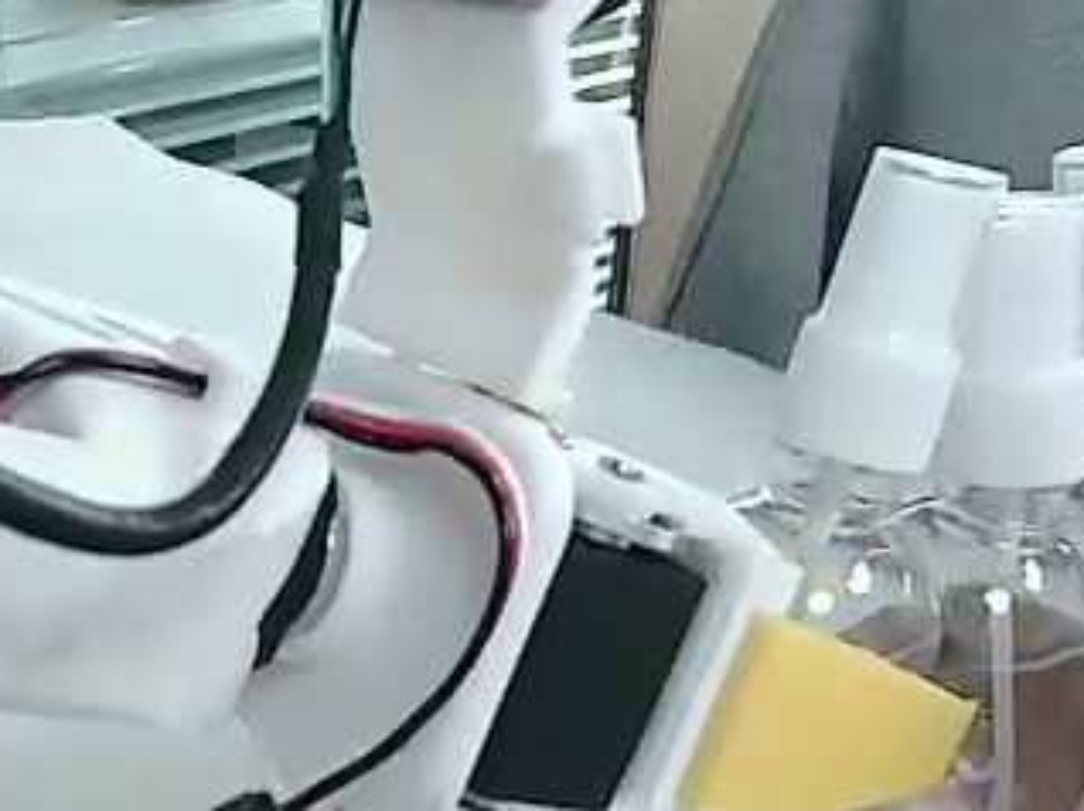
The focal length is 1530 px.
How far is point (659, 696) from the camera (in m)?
0.169
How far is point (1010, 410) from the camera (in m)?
0.243
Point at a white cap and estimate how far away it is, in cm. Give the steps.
Location: (870, 373)
Opposite edges: (849, 460), (929, 157)
Apparent span = √((929 - 849)² + (460 - 157)²) = 313 px
Real span ≈ 4.3 cm
Depth = focal length × real span / apparent span = 1530 × 4.3 / 313 = 21.0 cm
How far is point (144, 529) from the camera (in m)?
0.120
